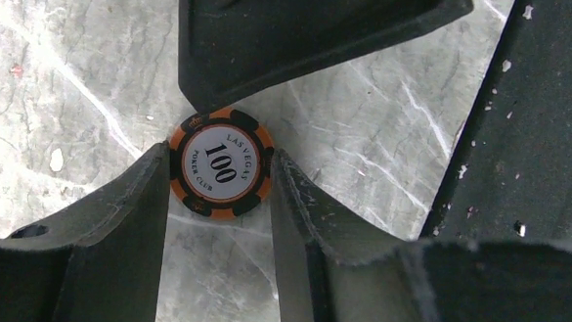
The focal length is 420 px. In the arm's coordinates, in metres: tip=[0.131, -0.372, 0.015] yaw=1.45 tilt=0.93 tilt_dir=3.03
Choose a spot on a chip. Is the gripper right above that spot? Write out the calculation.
Chip: at (219, 142)
Spot straight below the gripper: (223, 155)
Gap right in the picture ≈ -0.002 m
Gap up in the picture ≈ 0.005 m
Picture right, in the arm's axes = (cos(yaw), sin(yaw)) = (cos(1.45), sin(1.45)) = (0.121, 0.993)
Picture up, in the arm's axes = (-sin(yaw), cos(yaw)) = (-0.993, 0.121)
Move = gap right × picture right + gap up × picture up = -0.002 × (0.121, 0.993) + 0.005 × (-0.993, 0.121) = (-0.005, -0.001) m
Goal = tip + move = (0.131, -0.372) + (-0.005, -0.001) = (0.126, -0.373) m
Distance to move = √((-0.005)² + (-0.001)²) = 0.005 m
Lined up (within 0.02 m)? 0.005 < 0.02, so yes
